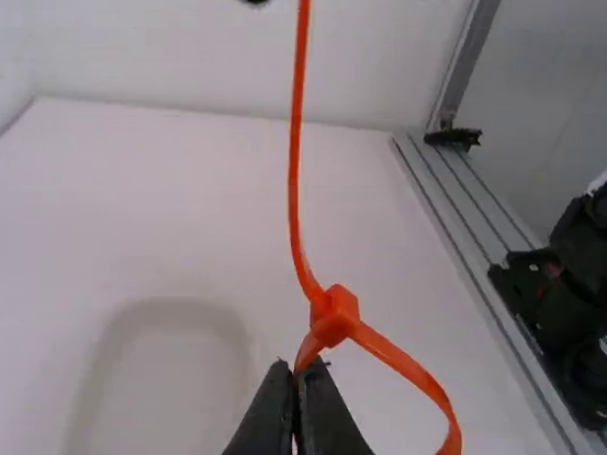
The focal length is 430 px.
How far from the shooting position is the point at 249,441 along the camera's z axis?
2.37 inches

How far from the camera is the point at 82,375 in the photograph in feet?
1.196

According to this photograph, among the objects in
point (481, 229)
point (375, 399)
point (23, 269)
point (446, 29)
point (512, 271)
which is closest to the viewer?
point (375, 399)

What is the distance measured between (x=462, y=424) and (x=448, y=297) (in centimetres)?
16.8

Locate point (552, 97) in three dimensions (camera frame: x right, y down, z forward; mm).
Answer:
(520, -273, 896)

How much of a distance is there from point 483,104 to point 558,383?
627mm

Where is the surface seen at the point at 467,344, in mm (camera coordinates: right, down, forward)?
(181, 130, 477)

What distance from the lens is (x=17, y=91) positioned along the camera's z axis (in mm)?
723

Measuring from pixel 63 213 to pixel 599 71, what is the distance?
1.016 m

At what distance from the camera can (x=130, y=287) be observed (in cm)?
46.4

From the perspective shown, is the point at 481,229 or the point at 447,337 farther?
the point at 481,229

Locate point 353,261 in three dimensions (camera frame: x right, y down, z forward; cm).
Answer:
(6.5, 4.4, 55.8)

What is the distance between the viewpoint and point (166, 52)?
77.4 centimetres

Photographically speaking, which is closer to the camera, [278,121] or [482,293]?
[482,293]

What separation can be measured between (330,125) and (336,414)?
85.8cm

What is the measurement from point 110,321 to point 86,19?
0.597m

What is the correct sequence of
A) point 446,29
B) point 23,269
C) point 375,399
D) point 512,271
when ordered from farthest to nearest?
point 446,29 → point 512,271 → point 23,269 → point 375,399

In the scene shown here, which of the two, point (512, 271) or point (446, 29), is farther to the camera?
point (446, 29)

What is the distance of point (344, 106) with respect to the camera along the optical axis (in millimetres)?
865

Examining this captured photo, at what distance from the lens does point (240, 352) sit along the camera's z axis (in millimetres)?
409

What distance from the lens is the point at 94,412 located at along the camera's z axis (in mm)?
347

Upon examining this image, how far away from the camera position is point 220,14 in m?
0.741

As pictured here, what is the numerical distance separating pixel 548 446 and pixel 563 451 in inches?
0.48
